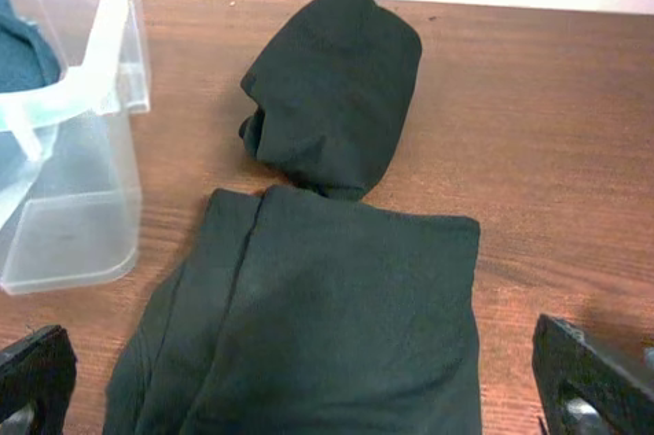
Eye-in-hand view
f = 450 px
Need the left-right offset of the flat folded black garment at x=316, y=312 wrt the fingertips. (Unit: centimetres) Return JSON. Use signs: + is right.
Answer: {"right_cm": 1.6}
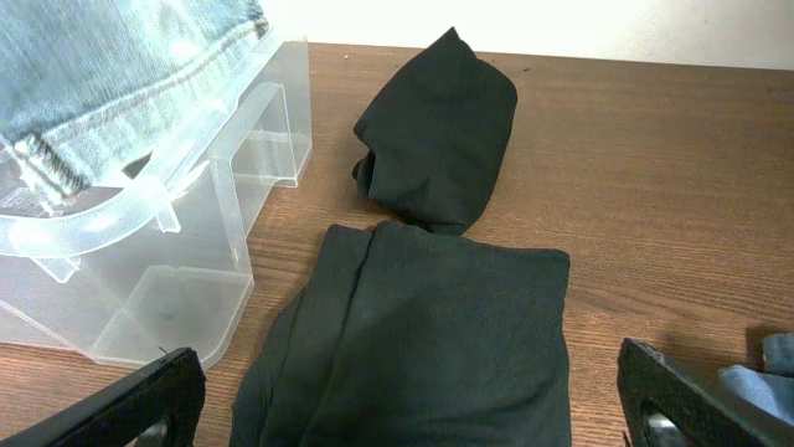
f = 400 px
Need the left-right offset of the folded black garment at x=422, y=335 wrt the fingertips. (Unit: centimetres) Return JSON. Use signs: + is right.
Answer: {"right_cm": 1.6}
